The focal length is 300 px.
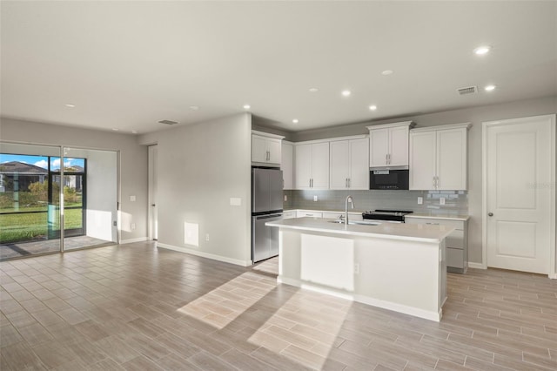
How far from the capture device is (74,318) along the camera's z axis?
126 inches

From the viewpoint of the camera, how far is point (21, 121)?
19.1ft

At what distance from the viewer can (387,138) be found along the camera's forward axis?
18.4 feet

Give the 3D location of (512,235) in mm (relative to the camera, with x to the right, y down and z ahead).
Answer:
(3724, 797, 4746)

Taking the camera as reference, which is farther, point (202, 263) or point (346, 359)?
point (202, 263)

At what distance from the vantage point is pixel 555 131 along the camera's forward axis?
14.5 ft

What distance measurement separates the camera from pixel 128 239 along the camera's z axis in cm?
746

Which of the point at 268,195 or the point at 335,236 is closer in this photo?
the point at 335,236

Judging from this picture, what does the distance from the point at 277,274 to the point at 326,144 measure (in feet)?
10.2

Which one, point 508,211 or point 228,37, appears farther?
point 508,211

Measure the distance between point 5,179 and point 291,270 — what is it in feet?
18.9

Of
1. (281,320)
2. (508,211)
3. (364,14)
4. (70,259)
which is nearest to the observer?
(364,14)

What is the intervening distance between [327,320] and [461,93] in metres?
3.60

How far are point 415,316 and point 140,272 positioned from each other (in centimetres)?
412

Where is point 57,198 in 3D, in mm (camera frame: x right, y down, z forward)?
(-4719, 289, 6371)

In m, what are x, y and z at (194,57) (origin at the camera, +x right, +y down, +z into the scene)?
(-0.86, -1.31, 3.04)

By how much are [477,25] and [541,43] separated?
2.82 ft

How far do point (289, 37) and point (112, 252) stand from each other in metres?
5.99

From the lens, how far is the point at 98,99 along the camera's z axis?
4.48m

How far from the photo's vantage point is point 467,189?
5.08 m

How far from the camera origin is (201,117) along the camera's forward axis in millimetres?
5621

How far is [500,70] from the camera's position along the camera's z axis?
3381mm

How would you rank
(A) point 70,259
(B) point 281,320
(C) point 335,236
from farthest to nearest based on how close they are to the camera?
(A) point 70,259 → (C) point 335,236 → (B) point 281,320
